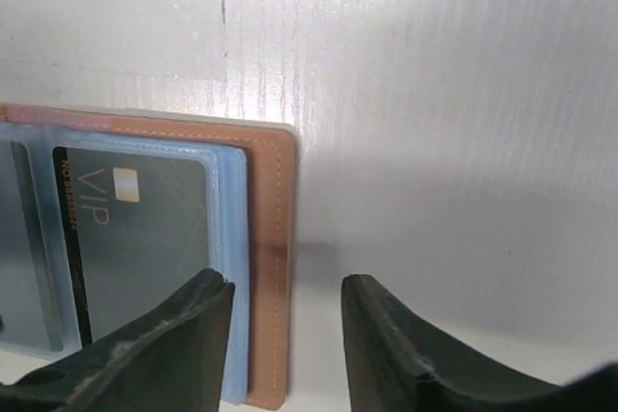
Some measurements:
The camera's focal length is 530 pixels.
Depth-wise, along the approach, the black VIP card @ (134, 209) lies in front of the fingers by 1.2 inches.
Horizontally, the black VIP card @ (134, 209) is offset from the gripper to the left.
